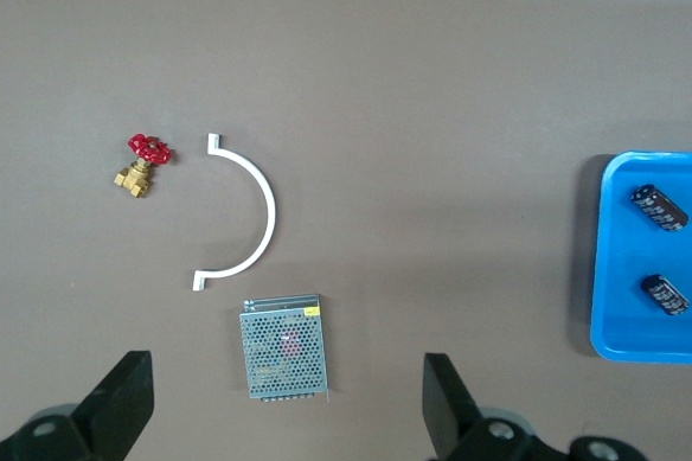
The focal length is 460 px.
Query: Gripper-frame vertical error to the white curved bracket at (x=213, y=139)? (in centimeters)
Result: 10.6cm up
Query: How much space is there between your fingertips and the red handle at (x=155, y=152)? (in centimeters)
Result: 44.3cm
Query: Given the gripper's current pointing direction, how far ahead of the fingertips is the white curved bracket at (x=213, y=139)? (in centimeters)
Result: 41.0cm
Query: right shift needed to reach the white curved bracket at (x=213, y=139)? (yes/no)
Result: No
